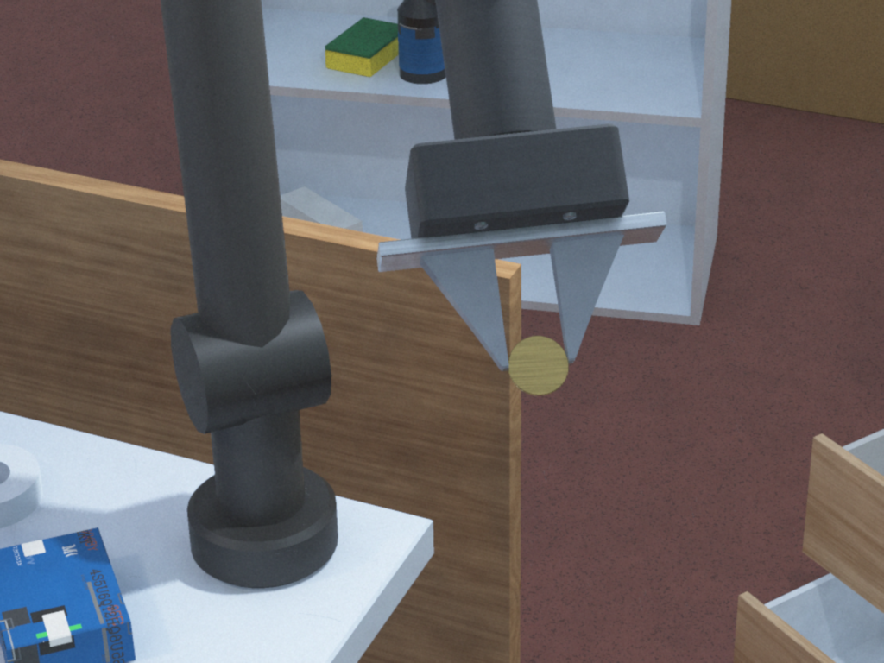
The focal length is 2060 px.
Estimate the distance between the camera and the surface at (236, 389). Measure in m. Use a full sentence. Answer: In camera coordinates, the surface at (236, 389) has a depth of 1.16 m.
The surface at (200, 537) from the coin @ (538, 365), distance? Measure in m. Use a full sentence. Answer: The segment joining the surface at (200, 537) and the coin @ (538, 365) has a length of 0.49 m.
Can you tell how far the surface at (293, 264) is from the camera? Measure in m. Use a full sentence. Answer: The surface at (293, 264) lies at roughly 1.37 m from the camera.
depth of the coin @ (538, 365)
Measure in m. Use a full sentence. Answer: The coin @ (538, 365) has a depth from the camera of 0.78 m.
